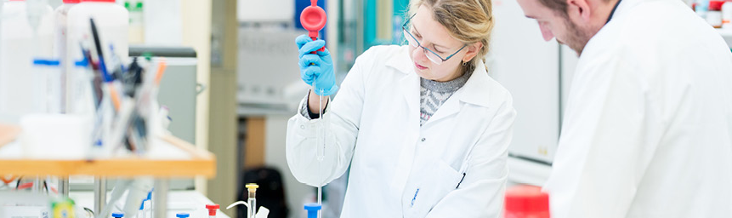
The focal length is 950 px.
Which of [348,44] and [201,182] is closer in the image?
[201,182]

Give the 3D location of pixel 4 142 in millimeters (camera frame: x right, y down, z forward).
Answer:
(-465, 43, 1237)

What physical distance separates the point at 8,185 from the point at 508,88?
2463 millimetres

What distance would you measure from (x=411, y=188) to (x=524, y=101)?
85.7 inches

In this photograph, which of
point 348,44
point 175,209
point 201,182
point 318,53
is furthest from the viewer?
point 348,44

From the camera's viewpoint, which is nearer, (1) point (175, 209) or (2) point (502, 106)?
(2) point (502, 106)

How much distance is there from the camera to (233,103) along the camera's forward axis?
19.1ft

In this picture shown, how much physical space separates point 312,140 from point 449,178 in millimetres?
326

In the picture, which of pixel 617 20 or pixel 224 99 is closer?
pixel 617 20

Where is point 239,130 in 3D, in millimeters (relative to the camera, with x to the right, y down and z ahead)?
(-927, 159, 7001)

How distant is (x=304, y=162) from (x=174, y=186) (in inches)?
51.3

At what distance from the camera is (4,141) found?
124cm

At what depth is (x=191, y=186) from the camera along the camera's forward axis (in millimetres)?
3524

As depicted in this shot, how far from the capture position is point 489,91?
2220 mm

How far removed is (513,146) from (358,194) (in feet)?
7.20

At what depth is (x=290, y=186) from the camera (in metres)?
6.98

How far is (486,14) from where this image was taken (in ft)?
7.07

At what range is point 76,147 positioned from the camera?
1.23 meters

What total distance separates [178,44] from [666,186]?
352 cm

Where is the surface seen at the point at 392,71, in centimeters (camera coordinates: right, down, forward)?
(7, -9, 235)

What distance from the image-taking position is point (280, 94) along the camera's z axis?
7045mm

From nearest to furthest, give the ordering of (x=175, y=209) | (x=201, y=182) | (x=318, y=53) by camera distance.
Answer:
1. (x=318, y=53)
2. (x=175, y=209)
3. (x=201, y=182)

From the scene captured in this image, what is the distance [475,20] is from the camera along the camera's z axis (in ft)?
6.94
